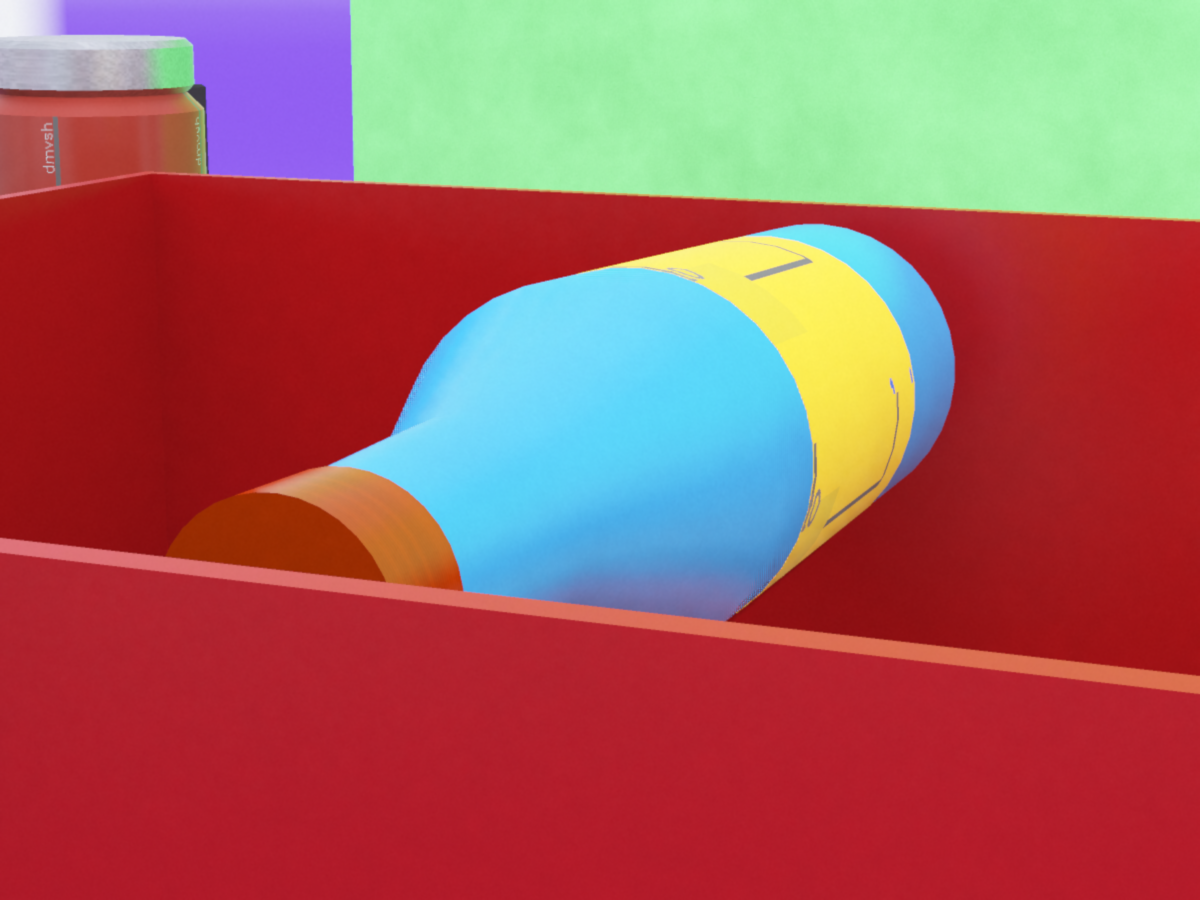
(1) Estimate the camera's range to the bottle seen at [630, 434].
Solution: 28.2 cm
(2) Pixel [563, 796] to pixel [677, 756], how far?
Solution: 1.1 cm
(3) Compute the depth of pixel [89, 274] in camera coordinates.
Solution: 48.9 cm
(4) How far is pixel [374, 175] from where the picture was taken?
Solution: 112.7 cm
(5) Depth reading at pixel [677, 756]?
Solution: 16.6 cm
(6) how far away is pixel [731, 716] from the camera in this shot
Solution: 16.4 cm
